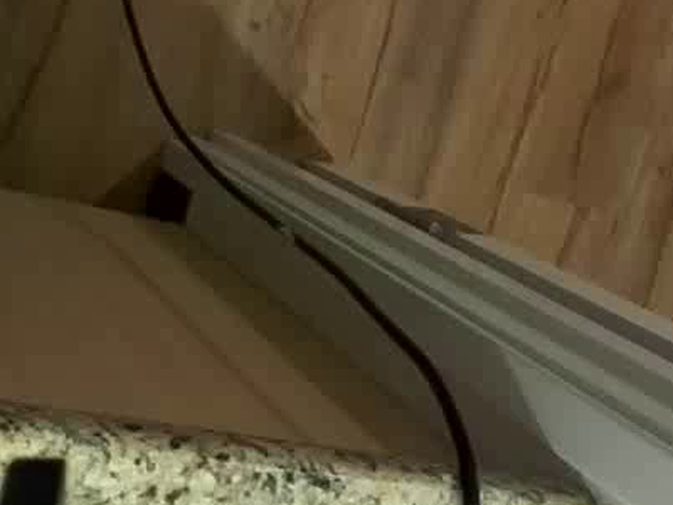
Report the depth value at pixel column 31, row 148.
That's 1.303 m.
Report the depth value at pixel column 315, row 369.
That's 0.783 m.
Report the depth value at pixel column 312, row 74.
That's 1.452 m.
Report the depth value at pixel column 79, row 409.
That's 0.575 m.
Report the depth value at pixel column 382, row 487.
That's 0.598 m.
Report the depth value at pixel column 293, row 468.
That's 0.579 m.
